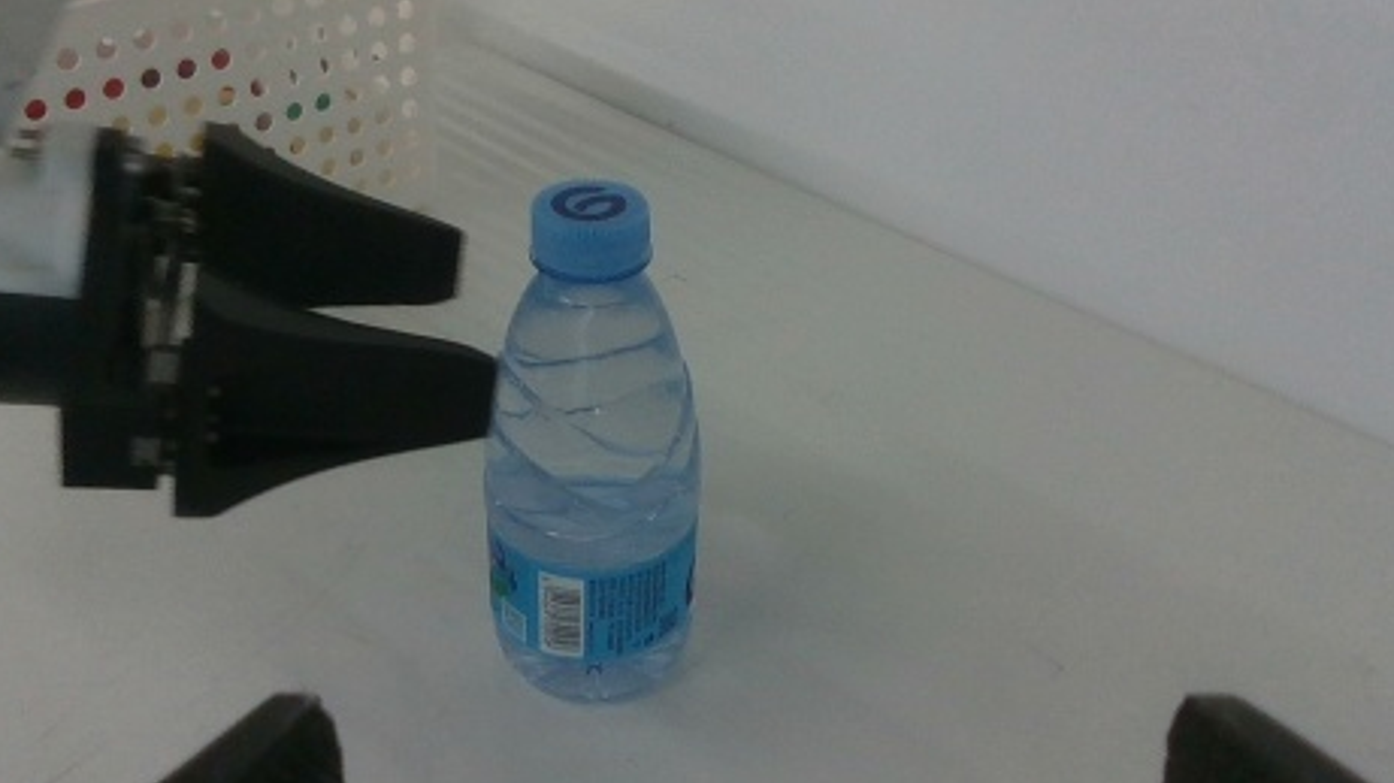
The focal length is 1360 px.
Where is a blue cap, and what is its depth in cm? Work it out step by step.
Position in the image: (588, 210)
Endpoints: (533, 229), (648, 229)
Size in the image = 648 - 533 = 115 px
Real size: about 2.9 cm
Depth = focal length * real size / size in the image = 1360 * 2.9 / 115 = 34.3 cm
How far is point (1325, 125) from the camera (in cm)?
53.2
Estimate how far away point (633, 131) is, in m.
0.782
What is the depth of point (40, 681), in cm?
42.4
